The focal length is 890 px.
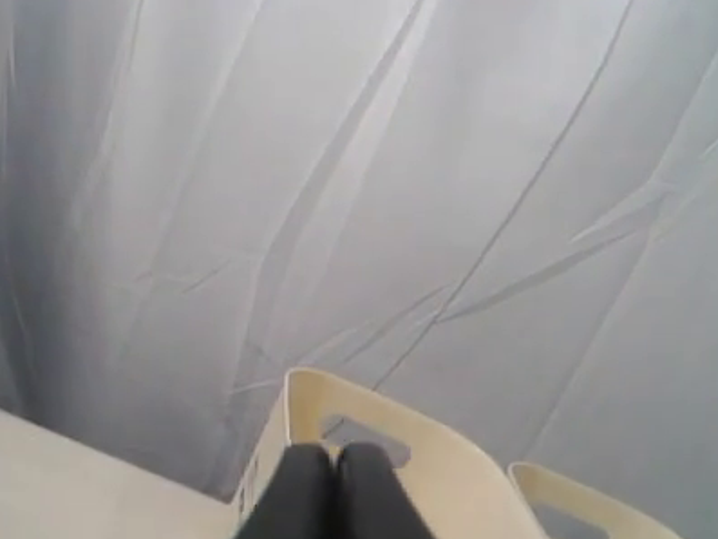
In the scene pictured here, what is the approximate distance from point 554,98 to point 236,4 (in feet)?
0.948

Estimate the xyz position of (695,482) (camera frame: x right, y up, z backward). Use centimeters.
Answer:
(32.1, -20.3, -87.1)

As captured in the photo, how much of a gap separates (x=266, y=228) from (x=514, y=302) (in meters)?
0.239

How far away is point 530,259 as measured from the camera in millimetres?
819

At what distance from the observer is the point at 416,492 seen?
2.268ft

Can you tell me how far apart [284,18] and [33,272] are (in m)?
0.364

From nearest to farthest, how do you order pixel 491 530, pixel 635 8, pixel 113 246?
1. pixel 491 530
2. pixel 635 8
3. pixel 113 246

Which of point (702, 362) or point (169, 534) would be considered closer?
point (169, 534)

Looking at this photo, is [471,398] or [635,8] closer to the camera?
[635,8]

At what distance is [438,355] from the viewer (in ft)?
2.753

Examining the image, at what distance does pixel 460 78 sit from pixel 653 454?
40.2 centimetres

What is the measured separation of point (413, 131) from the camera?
78.6cm

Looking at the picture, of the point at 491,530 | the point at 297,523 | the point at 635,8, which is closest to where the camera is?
the point at 297,523

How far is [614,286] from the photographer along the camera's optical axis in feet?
2.722

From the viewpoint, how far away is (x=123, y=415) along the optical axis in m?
0.881

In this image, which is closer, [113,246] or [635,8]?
[635,8]

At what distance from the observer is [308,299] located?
828mm

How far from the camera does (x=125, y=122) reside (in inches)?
31.78

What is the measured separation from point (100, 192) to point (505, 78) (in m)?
0.385

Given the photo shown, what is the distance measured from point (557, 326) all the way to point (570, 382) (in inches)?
2.24

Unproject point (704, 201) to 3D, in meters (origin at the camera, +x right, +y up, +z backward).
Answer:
(0.309, 0.061, -0.816)

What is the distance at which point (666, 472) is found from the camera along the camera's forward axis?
0.869m

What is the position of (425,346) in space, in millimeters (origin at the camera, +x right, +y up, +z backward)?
(63, -72, -836)
